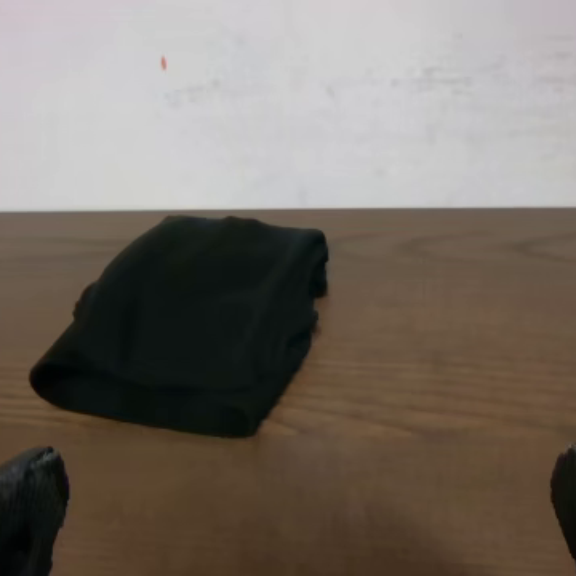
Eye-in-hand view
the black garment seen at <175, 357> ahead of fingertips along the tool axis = 21.2 cm
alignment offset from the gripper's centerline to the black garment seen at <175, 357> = left by 8.9 cm, down by 11.5 cm
